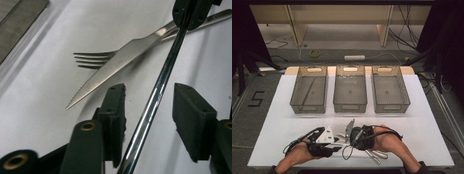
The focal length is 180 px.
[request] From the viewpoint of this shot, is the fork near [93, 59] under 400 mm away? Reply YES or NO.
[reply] YES
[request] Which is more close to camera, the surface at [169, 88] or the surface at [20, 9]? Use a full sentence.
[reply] Between the surface at [169, 88] and the surface at [20, 9], the one more in the foreground is the surface at [169, 88].
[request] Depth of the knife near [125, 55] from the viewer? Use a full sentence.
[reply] The knife near [125, 55] has a depth from the camera of 174 mm.
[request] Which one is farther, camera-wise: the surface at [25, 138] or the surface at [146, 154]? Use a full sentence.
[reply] Between the surface at [25, 138] and the surface at [146, 154], the more distant from the lens is the surface at [25, 138].
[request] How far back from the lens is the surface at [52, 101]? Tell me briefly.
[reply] The camera depth at the surface at [52, 101] is 184 mm.
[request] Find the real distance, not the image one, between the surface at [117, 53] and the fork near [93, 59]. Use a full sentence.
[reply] From the surface at [117, 53] to the fork near [93, 59] it is 31 mm.
